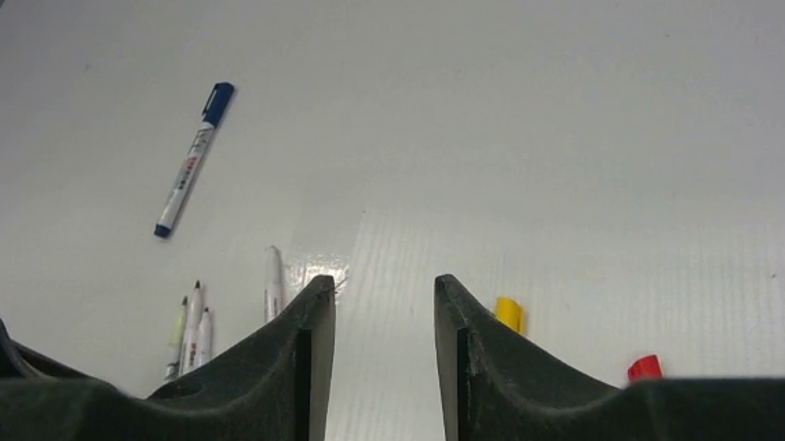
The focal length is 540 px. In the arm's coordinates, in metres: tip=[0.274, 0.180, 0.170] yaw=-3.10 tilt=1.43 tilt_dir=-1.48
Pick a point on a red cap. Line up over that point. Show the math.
Red cap: at (646, 367)
Going straight down, the gripper lands at: (494, 402)
Offset right in the image ≈ 0.074 m
Offset up in the image ≈ 0.008 m
Image right, in the arm's axes = (cos(yaw), sin(yaw)) = (cos(-3.10), sin(-3.10)) = (-0.999, -0.042)
Image up, in the arm's axes = (-sin(yaw), cos(yaw)) = (0.042, -0.999)
Move = offset right * image right + offset up * image up = 0.074 * (-0.999, -0.042) + 0.008 * (0.042, -0.999) = (-0.074, -0.011) m
New position = tip + move = (0.274, 0.180) + (-0.074, -0.011) = (0.200, 0.169) m
Distance to move = sqrt((-0.074)^2 + (-0.011)^2) = 0.075 m
Lined up before the move (within 0.02 m)? 0.075 >= 0.02, so no
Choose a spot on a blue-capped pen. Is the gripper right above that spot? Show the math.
Blue-capped pen: at (221, 94)
Going straight down, the gripper lands at: (494, 402)
Offset right in the image ≈ -0.194 m
Offset up in the image ≈ 0.258 m
Image right, in the arm's axes = (cos(yaw), sin(yaw)) = (cos(-3.10), sin(-3.10)) = (-0.999, -0.042)
Image up, in the arm's axes = (-sin(yaw), cos(yaw)) = (0.042, -0.999)
Move = offset right * image right + offset up * image up = -0.194 * (-0.999, -0.042) + 0.258 * (0.042, -0.999) = (0.205, -0.250) m
New position = tip + move = (0.274, 0.180) + (0.205, -0.250) = (0.479, -0.070) m
Distance to move = sqrt(0.205^2 + (-0.250)^2) = 0.323 m
Lined up (within 0.02 m)? 0.323 >= 0.02, so no
